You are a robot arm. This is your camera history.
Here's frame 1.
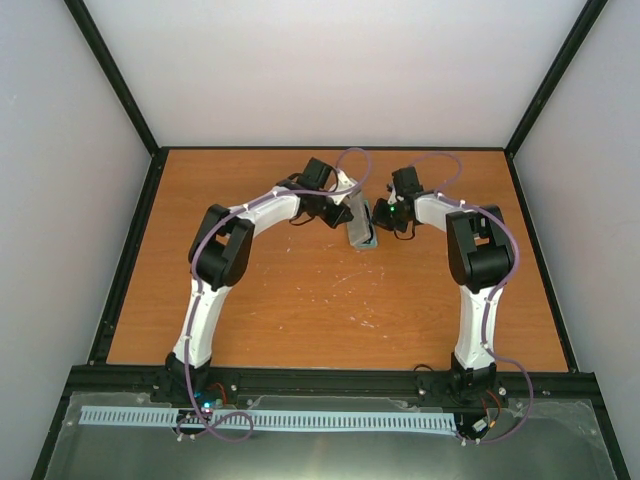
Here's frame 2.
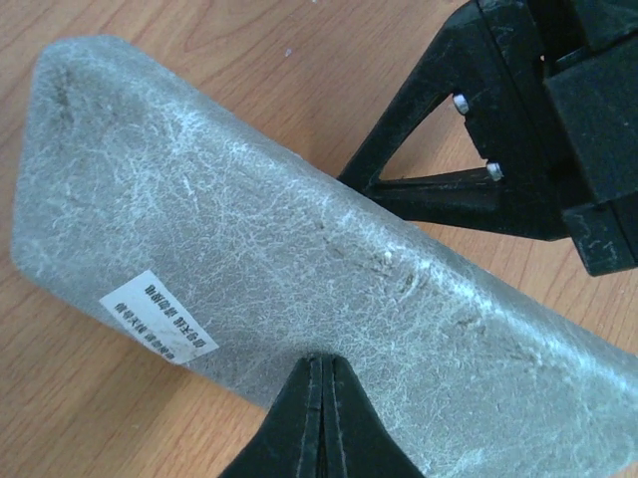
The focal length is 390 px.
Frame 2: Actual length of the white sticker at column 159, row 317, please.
26 millimeters

